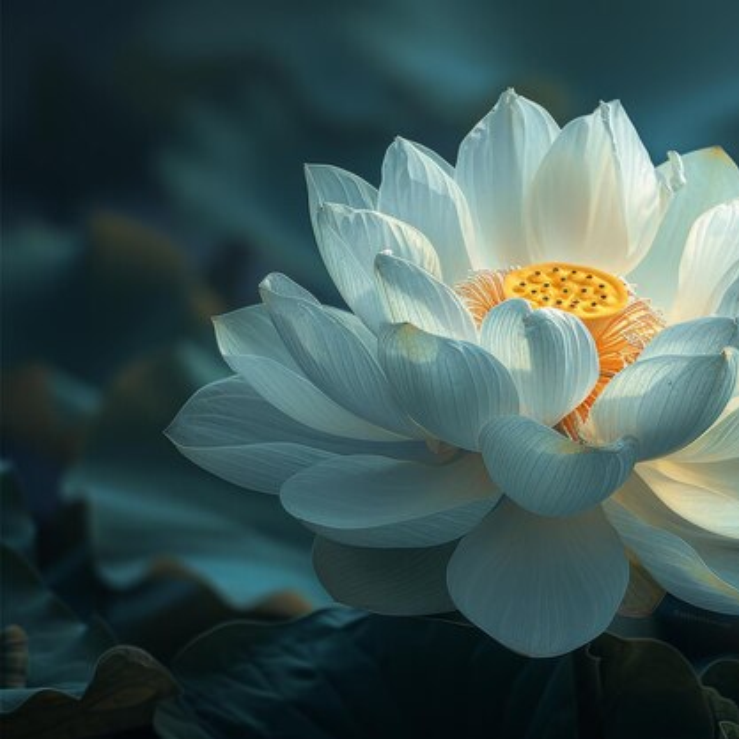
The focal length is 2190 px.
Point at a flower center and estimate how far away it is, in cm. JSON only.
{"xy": [580, 300], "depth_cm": 62.5}
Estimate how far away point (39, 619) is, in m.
0.710
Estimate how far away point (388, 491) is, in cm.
58.3
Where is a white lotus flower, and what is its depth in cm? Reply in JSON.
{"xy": [552, 388], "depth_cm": 56.7}
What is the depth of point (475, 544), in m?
0.576
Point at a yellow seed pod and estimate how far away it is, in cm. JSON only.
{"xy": [569, 289], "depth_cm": 63.3}
